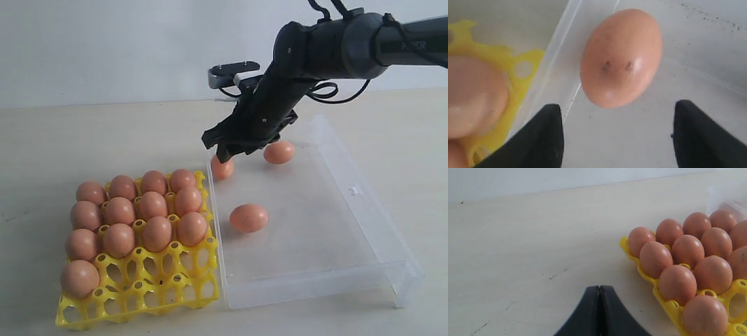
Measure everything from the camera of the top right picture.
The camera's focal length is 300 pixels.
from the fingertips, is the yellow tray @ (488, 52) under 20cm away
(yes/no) Yes
